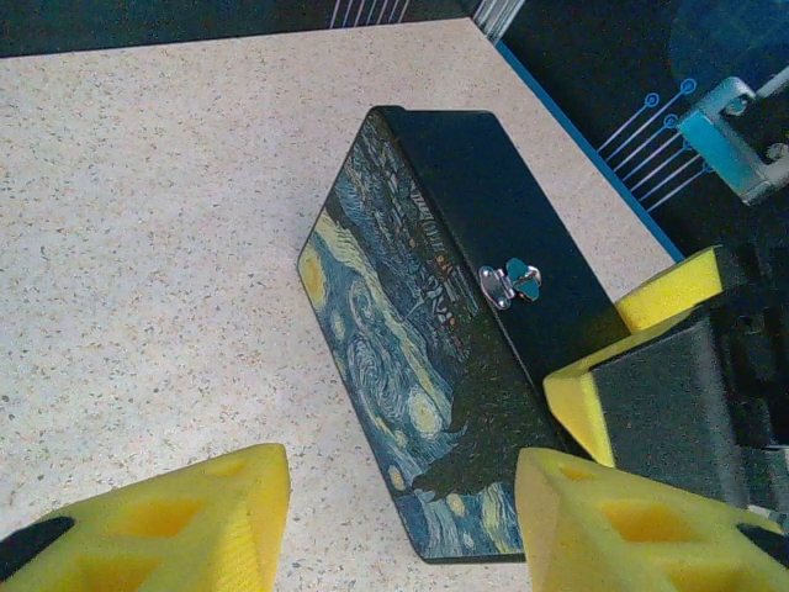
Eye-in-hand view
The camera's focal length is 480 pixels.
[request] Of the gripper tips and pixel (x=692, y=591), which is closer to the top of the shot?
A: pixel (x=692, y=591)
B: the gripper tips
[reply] B
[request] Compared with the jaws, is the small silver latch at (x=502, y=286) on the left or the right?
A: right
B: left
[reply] A
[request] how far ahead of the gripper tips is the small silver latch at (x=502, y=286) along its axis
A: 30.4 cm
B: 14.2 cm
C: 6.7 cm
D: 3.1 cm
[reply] B
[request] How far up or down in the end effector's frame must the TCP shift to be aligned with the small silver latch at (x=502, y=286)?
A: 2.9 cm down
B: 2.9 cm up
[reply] A
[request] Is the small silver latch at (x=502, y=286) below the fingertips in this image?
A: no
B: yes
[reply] A
